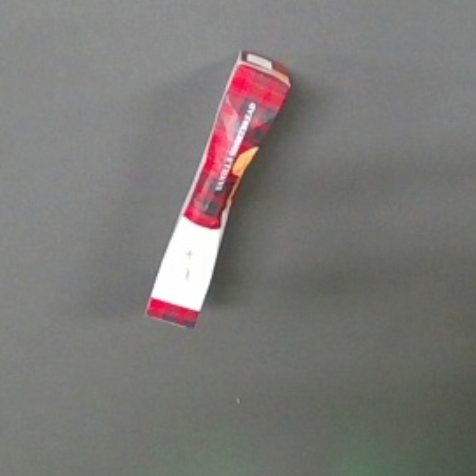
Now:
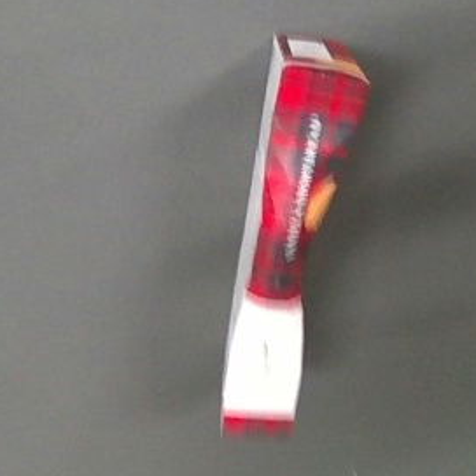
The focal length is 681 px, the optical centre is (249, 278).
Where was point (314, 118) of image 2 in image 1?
[252, 102]
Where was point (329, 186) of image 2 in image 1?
[254, 148]
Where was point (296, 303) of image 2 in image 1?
[217, 224]
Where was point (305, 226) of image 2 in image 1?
[232, 171]
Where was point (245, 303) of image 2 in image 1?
[182, 221]
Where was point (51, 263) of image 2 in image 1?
[44, 178]
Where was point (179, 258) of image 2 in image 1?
[139, 195]
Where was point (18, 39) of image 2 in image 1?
[62, 10]
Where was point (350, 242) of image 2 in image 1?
[266, 211]
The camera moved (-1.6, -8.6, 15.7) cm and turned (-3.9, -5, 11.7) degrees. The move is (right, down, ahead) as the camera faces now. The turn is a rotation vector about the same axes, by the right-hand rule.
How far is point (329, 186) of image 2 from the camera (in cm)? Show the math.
Same point in image 1: (254, 148)
Lens distortion: small
Corrected for the turn = (254, 148) rotated by (3.9, 5, -11.7) degrees = (282, 95)
Shift in y = 95 − 186 = -91 px
Pixels from centre = 95 − 278 = -183 px
Depth = (focal length × move down − pixels from centre × move ahead) ÷ shift = (681 × (-8.6) − (-183) × 15.7) ÷ (-91) = (-5856.6 − (-2873.1)) ÷ (-91) = -2983.5 ÷ (-91) = 32.8 cm
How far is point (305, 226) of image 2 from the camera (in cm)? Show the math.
Same point in image 1: (232, 171)
Lens distortion: small
Corrected for the turn = (232, 171) rotated by (3.9, 5, -11.7) degrees = (265, 123)
Shift in y = 123 − 226 = -103 px
Pixels from centre = 123 − 278 = -155 px
Depth = (focal length × move down − pixels from centre × move ahead) ÷ shift = (681 × (-8.6) − (-155) × 15.7) ÷ (-103) = (-5856.6 − (-2433.5)) ÷ (-103) = -3423.1 ÷ (-103) = 33.2 cm
